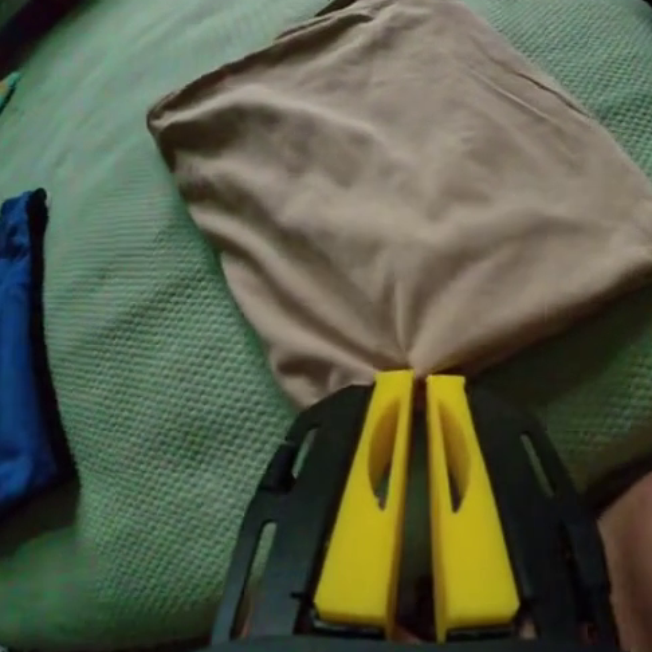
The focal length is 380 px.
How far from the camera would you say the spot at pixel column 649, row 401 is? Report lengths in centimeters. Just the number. 19.2
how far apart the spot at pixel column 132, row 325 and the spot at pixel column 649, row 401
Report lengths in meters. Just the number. 0.434
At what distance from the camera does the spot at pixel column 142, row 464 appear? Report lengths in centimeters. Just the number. 31.1
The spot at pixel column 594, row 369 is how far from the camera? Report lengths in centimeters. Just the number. 20.8
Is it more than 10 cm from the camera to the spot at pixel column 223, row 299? Yes
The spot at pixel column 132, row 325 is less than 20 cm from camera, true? No
